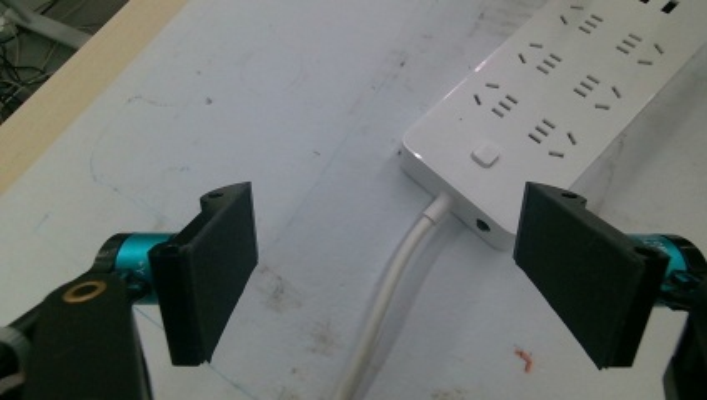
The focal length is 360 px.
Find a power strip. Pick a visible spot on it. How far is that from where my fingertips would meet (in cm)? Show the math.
Where the fingertips would meet: at (386, 220), depth ≈ 11.2 cm
Power strip: at (536, 112), depth ≈ 20.5 cm
Forward = object depth - fingertip depth = 20.5 - 11.2 = 9.3 cm
Right of the fingertips ≈ 9.4 cm
Down from the fingertips ≈ -5.6 cm
Straight-line distance = √(forward² + right² + down²) = √(9.3² + 9.4² + (-5.6)²) = 14.4 cm
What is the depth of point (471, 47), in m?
0.266
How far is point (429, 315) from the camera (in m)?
0.195
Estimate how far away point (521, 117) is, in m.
0.205
